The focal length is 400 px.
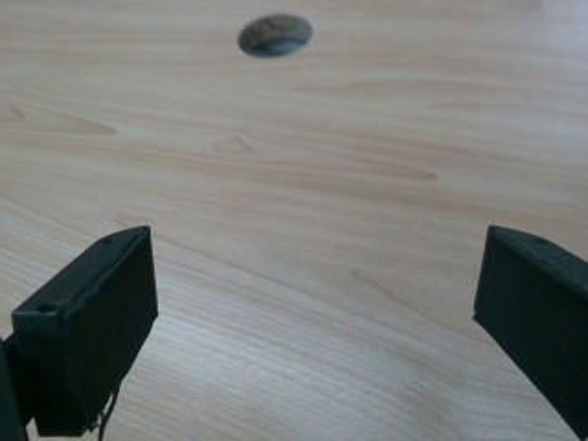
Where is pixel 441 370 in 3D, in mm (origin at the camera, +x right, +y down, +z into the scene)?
(52, 53, 142)

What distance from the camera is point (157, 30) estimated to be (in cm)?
28.3

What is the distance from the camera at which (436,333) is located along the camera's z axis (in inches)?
5.87

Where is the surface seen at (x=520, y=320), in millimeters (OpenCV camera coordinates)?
(47, 21, 83)

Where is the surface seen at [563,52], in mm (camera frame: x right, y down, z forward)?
(150, -94, 225)

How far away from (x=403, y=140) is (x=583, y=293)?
0.143 metres

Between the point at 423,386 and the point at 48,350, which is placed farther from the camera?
the point at 423,386

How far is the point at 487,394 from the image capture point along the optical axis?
0.448 feet

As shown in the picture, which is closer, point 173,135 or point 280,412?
point 280,412

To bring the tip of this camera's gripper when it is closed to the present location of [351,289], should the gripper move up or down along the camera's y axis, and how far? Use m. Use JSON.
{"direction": "down", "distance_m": 0.021}

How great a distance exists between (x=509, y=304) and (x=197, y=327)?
11.5 cm

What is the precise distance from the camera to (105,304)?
0.073m

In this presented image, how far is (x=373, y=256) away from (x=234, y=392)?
77mm

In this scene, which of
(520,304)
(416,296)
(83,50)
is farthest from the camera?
(83,50)

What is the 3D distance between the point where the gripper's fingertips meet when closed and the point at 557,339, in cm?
6.0

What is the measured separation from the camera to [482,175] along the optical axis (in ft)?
0.609

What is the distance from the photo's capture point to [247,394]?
0.473 ft

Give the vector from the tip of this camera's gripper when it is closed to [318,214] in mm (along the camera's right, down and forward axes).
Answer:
(6, -9, 71)

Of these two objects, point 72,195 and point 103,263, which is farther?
point 72,195

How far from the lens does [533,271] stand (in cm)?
7.9

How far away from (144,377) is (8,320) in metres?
0.072

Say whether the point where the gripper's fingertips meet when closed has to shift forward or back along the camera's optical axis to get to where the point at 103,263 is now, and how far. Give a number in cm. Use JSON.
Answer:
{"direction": "back", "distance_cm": 3.6}

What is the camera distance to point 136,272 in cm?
8.6

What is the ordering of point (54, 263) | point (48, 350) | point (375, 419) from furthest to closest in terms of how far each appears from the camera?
point (54, 263) → point (375, 419) → point (48, 350)

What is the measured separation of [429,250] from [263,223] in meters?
0.073

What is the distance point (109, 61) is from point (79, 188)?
11.2 cm

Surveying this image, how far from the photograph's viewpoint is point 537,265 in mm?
78
